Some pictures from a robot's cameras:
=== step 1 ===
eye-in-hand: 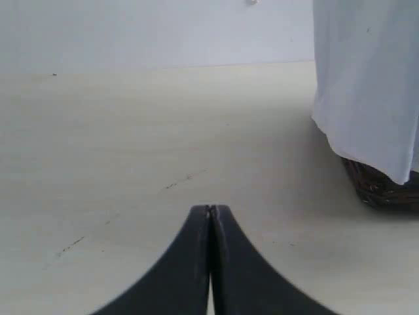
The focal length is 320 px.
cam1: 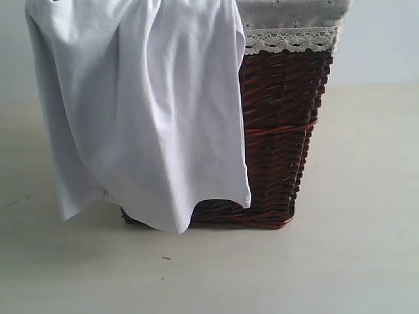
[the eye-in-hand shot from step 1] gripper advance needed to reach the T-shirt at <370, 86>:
16.4 centimetres
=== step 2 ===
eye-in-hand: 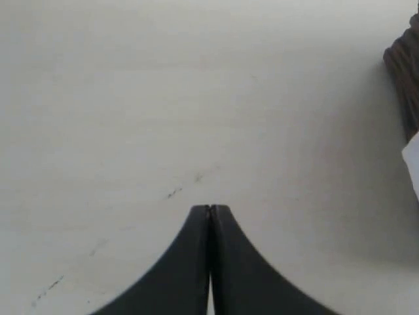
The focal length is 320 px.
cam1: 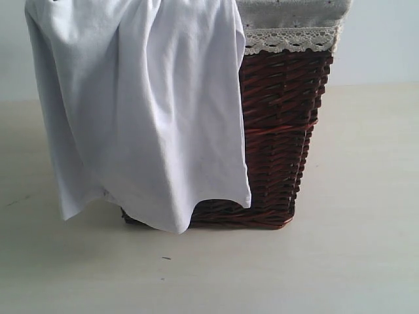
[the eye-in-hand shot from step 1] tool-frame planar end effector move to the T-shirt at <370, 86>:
Right: 13.0 centimetres and up: 2.2 centimetres
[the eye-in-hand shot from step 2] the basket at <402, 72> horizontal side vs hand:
Right
